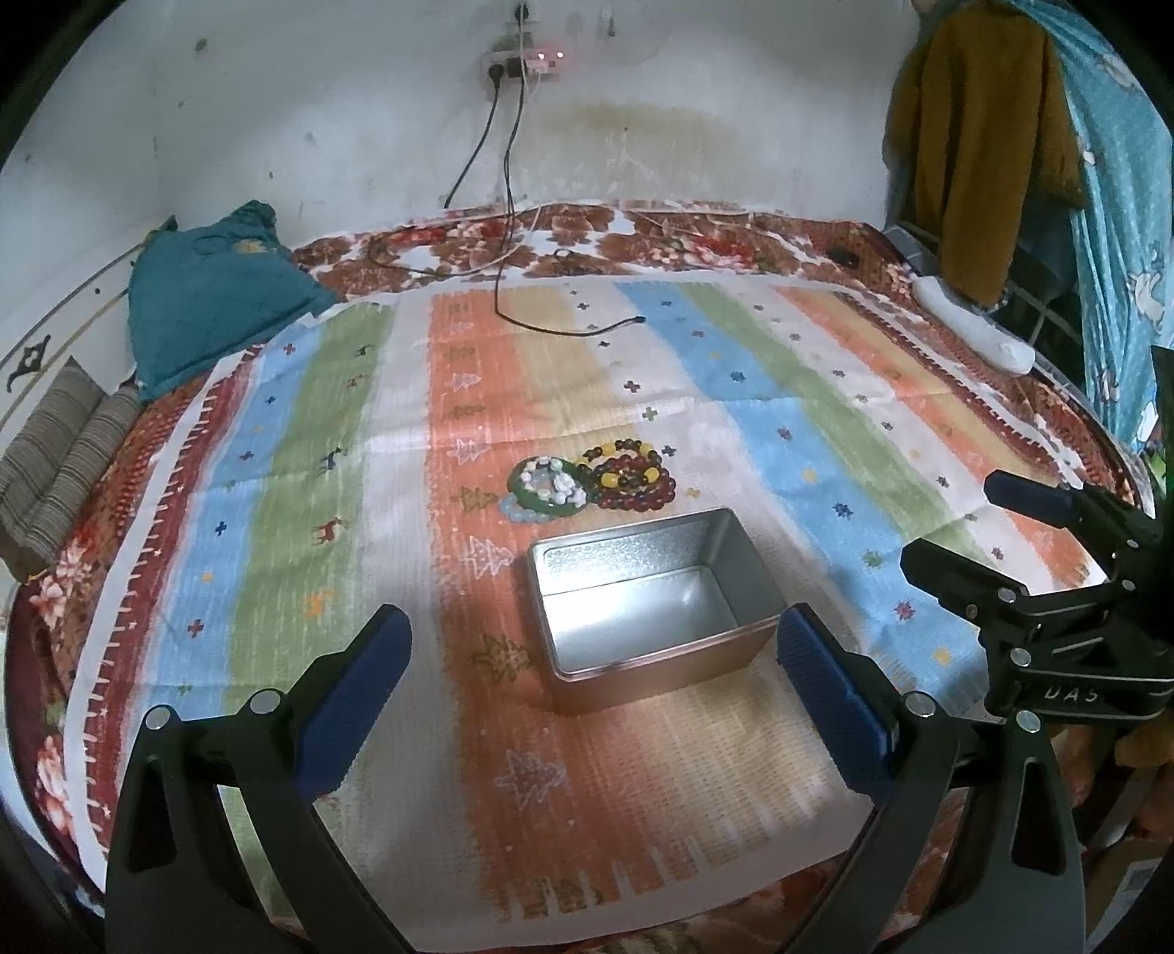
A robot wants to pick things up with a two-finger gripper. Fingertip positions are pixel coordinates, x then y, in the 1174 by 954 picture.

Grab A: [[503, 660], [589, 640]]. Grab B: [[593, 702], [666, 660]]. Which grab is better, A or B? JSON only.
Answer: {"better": "A", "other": "too_narrow"}

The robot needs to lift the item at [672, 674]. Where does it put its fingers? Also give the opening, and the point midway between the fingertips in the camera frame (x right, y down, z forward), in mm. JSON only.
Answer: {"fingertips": [[677, 643], [704, 688]], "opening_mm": 33, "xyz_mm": [57, 108, 250]}

